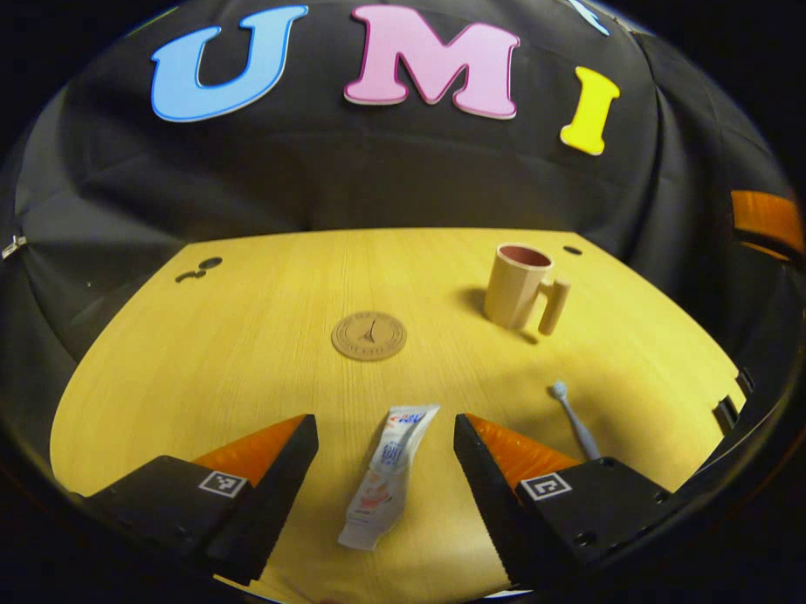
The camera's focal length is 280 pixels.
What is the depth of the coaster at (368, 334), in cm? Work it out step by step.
Physical span ≈ 9.2 cm
Opposite edges: (331, 336), (405, 336)
Span in the image = 405 - 331 = 74 px
Distance from the camera = focal length * physical span / span in the image = 280 * 9.2 / 74 = 34.8 cm
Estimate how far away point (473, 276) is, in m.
0.479
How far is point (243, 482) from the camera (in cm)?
6.5
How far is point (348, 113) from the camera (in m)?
0.425
